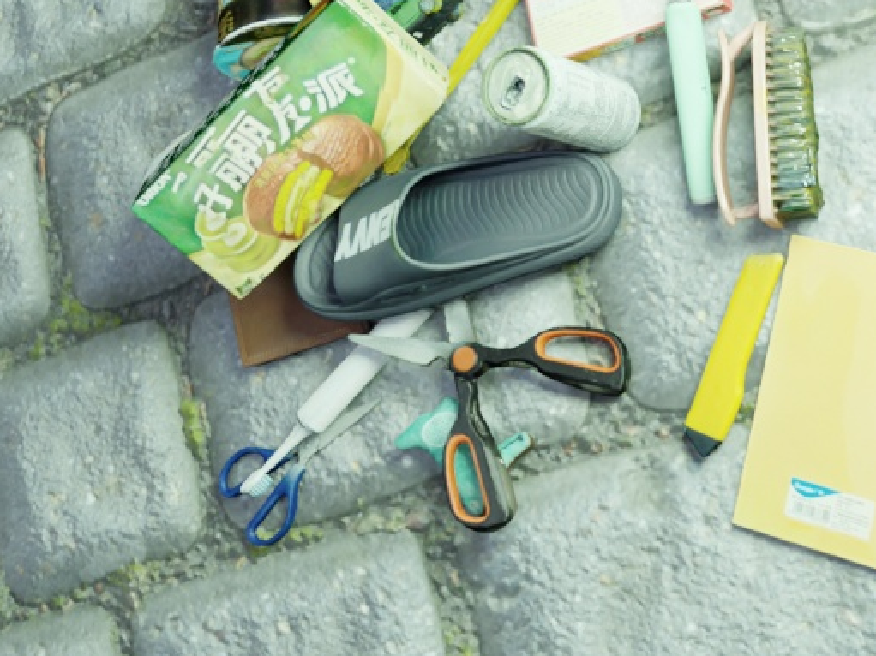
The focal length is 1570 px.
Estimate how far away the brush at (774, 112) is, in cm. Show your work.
Edges: (758, 21), (774, 228)
Actual size across the line of sight ≈ 14.5 cm
Size in the image = √((774 − 758)² + (228 − 21)²) = 208 px
Distance = focal length × actual size / size in the image = 1570 × 14.5 / 208 = 109.4 cm
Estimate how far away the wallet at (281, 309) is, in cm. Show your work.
Edges: (243, 366), (370, 324)
Actual size across the line of sight ≈ 11.0 cm
Size in the image = √((370 − 243)² + (366 − 324)²) = 134 px
Distance = focal length × actual size / size in the image = 1570 × 11.0 / 134 = 128.9 cm
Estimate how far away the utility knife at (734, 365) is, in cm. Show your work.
Edges: (772, 254), (696, 459)
Actual size across the line of sight ≈ 15.5 cm
Size in the image = √((772 − 696)² + (459 − 254)²) = 219 px
Distance = focal length × actual size / size in the image = 1570 × 15.5 / 219 = 111.1 cm
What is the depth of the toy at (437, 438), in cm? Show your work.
Edges: (401, 433), (483, 509)
Actual size across the line of sight ≈ 8.5 cm
Size in the image = √((483 − 401)² + (509 − 433)²) = 112 px
Distance = focal length × actual size / size in the image = 1570 × 8.5 / 112 = 119.2 cm
